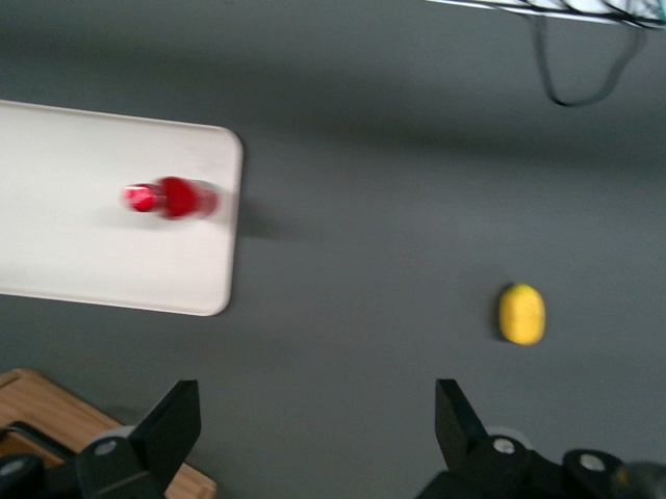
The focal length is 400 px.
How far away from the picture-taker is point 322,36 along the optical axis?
545mm

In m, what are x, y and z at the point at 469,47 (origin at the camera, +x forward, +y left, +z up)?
(0.552, -0.183, 0.282)

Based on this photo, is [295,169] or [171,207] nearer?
[171,207]

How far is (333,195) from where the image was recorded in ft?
1.867

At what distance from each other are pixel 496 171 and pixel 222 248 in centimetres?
40.8

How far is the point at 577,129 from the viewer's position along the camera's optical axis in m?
0.568

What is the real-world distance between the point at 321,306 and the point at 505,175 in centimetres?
32.5

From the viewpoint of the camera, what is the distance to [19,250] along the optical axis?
564 mm

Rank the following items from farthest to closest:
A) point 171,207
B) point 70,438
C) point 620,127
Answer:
point 620,127, point 70,438, point 171,207

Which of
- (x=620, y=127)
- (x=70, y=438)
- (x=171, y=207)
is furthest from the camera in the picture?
(x=620, y=127)

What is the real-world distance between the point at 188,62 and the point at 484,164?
0.434 m

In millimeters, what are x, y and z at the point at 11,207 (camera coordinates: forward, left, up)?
(557, 457, 60)

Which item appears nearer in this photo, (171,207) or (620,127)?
(171,207)

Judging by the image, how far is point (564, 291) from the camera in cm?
59.3

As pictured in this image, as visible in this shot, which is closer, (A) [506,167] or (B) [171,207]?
(B) [171,207]

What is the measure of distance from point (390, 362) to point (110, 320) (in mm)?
415

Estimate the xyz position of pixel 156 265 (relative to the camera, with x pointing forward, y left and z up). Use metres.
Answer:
(0.572, 0.260, -0.022)

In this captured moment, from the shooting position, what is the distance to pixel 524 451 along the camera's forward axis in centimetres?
9.3

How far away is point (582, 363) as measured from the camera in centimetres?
60.7

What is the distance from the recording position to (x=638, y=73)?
0.562 m

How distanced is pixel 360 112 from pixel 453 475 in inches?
21.03

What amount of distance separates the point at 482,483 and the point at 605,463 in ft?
0.103

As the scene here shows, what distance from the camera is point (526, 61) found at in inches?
21.88
